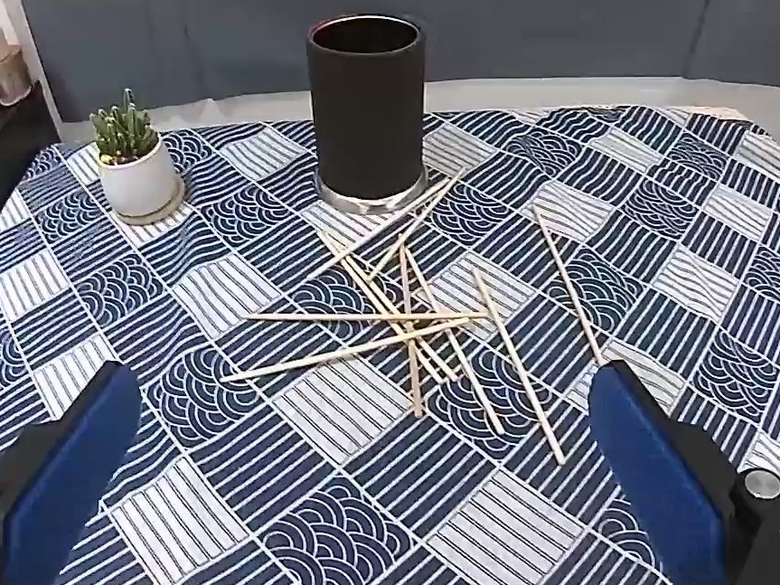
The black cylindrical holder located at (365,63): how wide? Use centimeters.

about 9.9 cm

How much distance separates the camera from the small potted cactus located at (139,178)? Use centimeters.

about 50.6 cm

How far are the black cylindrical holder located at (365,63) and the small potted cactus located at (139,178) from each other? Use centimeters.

about 24.1 cm

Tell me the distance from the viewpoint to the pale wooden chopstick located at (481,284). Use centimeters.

about 45.5 cm

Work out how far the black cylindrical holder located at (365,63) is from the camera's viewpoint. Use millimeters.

about 446 mm

